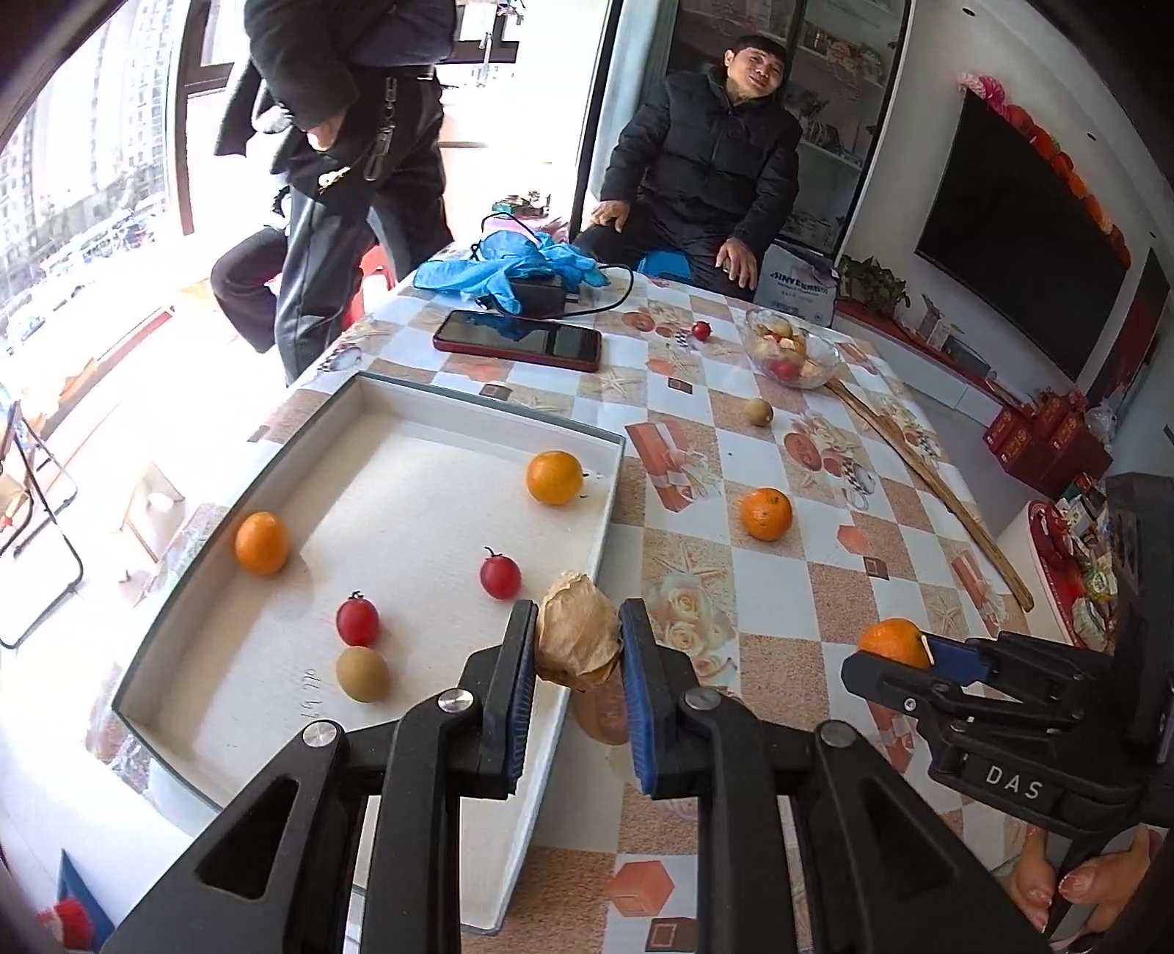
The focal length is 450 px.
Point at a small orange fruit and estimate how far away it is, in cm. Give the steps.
Position in the image: (556, 472)
Opposite edges: (526, 478), (582, 478)
Size in pixels = 582 − 526 = 56 px
Physical size ≈ 3.5 cm
Distance from the camera = focal length × physical size / size in pixels = 450 × 3.5 / 56 = 28.1 cm
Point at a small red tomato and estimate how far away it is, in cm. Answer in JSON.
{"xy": [356, 621], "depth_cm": 19.5}
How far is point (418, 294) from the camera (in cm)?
46.5
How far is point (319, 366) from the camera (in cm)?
34.6
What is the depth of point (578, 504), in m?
0.296
